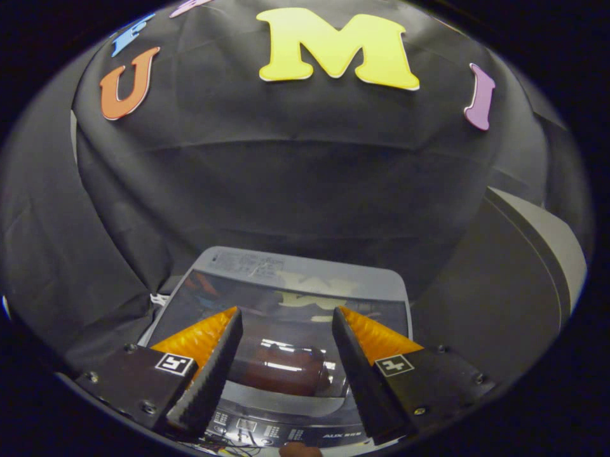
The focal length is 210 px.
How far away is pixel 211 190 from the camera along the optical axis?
1.842 ft

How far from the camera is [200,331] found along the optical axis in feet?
0.327

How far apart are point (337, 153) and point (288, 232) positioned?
32.9 centimetres

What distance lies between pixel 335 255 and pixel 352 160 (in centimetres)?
39.8

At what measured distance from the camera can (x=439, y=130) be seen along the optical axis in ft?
1.237

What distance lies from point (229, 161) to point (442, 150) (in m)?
0.577

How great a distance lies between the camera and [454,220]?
566mm

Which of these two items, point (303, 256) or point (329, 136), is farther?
point (303, 256)

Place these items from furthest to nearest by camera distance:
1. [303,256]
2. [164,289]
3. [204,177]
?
[164,289], [303,256], [204,177]

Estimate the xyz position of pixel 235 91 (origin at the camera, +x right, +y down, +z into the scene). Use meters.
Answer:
(-0.154, -0.368, 0.349)

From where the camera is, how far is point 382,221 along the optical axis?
23.82 inches

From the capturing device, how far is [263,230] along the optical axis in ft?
2.190

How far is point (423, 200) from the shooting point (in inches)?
21.10

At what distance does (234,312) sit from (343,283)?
190 mm

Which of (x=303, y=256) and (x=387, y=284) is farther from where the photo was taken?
(x=303, y=256)

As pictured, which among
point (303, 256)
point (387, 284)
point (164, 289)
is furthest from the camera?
point (164, 289)

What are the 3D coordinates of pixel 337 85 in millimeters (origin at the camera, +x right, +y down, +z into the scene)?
(78, -359, 334)

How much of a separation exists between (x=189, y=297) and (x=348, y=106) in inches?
21.14

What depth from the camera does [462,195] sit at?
49.6cm

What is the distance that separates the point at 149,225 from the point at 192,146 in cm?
49.1

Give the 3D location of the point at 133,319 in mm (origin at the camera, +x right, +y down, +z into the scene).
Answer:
(-965, 599, 727)

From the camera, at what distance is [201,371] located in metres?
0.060

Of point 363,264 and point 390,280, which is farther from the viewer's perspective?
point 363,264
